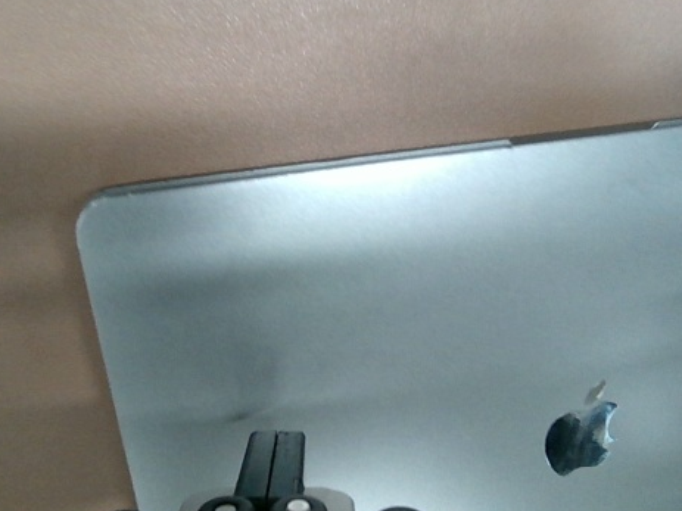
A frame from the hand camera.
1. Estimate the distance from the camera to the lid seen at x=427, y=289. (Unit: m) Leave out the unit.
0.184
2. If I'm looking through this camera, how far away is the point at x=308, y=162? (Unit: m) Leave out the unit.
0.166
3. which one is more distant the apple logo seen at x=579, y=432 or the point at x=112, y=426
apple logo seen at x=579, y=432
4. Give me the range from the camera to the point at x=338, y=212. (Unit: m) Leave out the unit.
0.167
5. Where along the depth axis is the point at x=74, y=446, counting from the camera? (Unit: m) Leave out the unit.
0.174
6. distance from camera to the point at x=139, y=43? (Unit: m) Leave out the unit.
0.145
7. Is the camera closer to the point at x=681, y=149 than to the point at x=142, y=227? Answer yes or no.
No.
